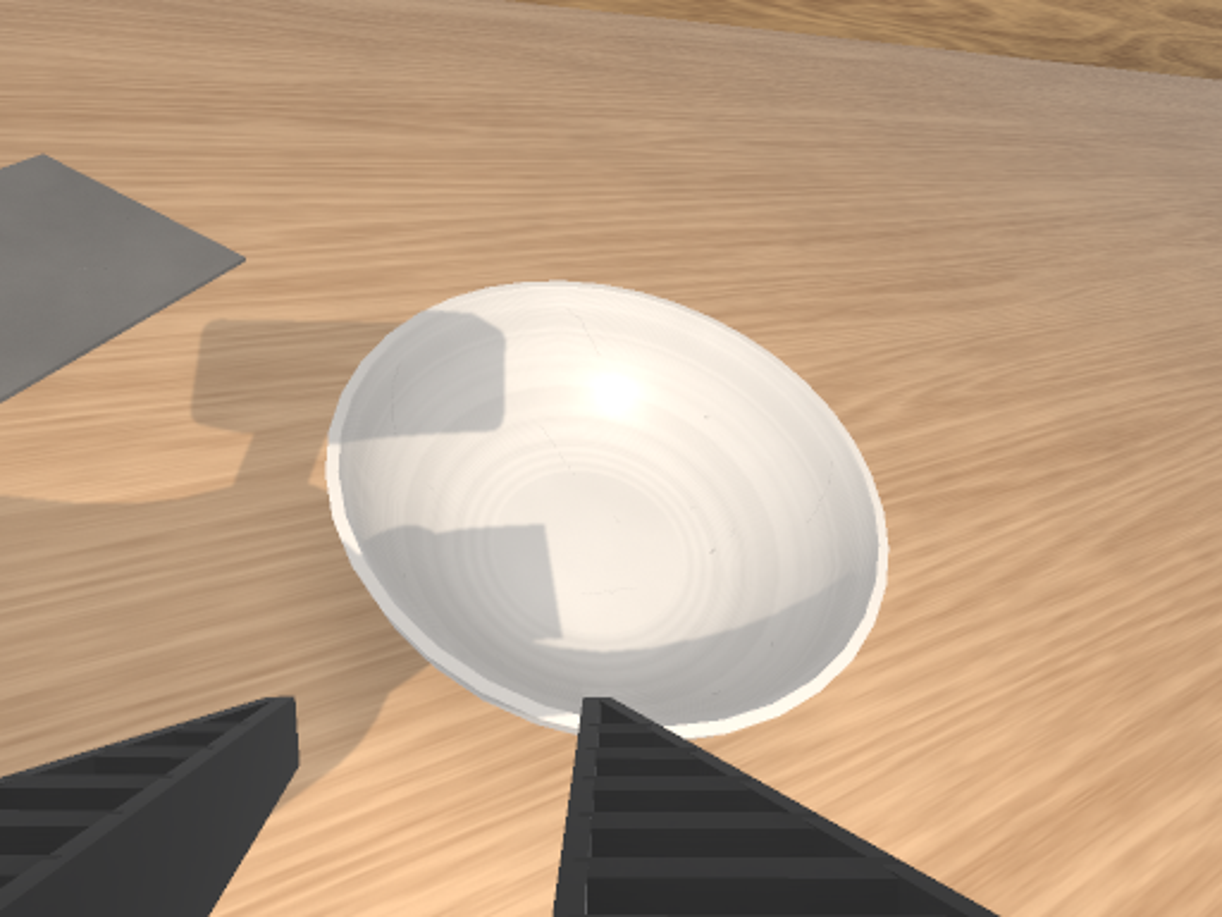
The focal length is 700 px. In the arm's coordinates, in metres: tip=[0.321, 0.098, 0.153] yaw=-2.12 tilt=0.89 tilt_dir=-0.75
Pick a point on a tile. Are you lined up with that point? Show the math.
Tile: at (84, 268)
Going straight down, the gripper lands at: (415, 881)
Gap right in the picture ≈ -0.160 m
Gap up in the picture ≈ 0.195 m
Picture right, in the arm's axes = (cos(yaw), sin(yaw)) = (cos(-2.12), sin(-2.12)) = (-0.522, -0.853)
Picture up, in the arm's axes = (-sin(yaw), cos(yaw)) = (0.853, -0.522)
Move = gap right × picture right + gap up × picture up = -0.160 × (-0.522, -0.853) + 0.195 × (0.853, -0.522) = (0.250, 0.035) m
New position = tip + move = (0.321, 0.098) + (0.250, 0.035) = (0.571, 0.133) m
Distance to move = √(0.250² + 0.035²) = 0.252 m
Lined up (within 0.02 m)? 0.252 ≥ 0.02, so no
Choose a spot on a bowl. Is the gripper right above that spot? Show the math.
Bowl: at (607, 507)
Going straight down, the gripper lands at: (415, 881)
Gap right in the picture ≈ 0.045 m
Gap up in the picture ≈ 0.118 m
Picture right, in the arm's axes = (cos(yaw), sin(yaw)) = (cos(-2.12), sin(-2.12)) = (-0.522, -0.853)
Picture up, in the arm's axes = (-sin(yaw), cos(yaw)) = (0.853, -0.522)
Move = gap right × picture right + gap up × picture up = 0.045 × (-0.522, -0.853) + 0.118 × (0.853, -0.522) = (0.077, -0.100) m
New position = tip + move = (0.321, 0.098) + (0.077, -0.100) = (0.398, -0.002) m
Distance to move = √(0.077² + (-0.100)²) = 0.126 m
Lined up (within 0.02 m)? 0.126 ≥ 0.02, so no
